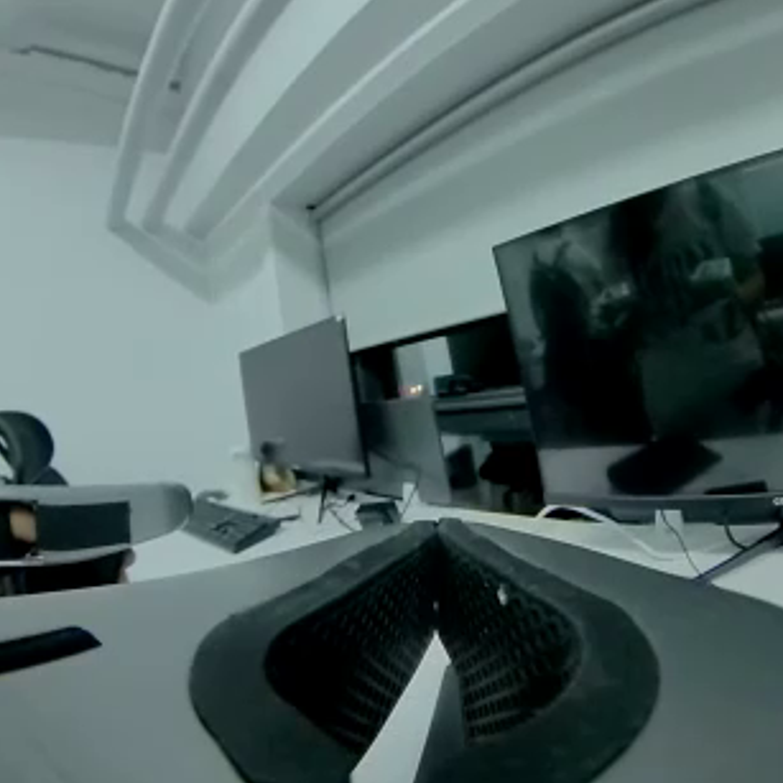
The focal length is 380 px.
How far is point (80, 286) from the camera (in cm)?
140.4
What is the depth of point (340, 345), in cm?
81.0
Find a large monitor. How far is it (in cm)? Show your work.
Pixel: (297, 378)
Edge pixels: (289, 334), (312, 475)
Apparent size = sqrt((312 - 289)^2 + (475 - 334)^2) = 143 px
Actual size ≈ 36.8 cm
Distance from the camera = focal length * actual size / apparent size = 380 * 36.8 / 143 = 97.8 cm
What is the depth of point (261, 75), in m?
1.08
